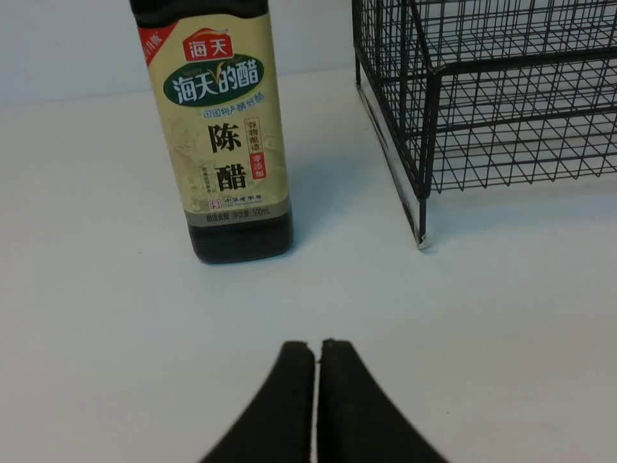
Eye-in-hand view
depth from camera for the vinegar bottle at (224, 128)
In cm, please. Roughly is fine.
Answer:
Around 31 centimetres.
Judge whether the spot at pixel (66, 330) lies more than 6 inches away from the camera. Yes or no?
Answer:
Yes.
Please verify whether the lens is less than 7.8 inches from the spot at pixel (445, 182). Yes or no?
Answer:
No.
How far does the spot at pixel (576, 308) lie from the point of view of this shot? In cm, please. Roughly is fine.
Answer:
Around 32 centimetres.
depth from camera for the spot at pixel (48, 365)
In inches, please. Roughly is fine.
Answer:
Around 12 inches.
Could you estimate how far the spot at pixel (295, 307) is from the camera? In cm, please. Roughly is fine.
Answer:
Around 33 centimetres.
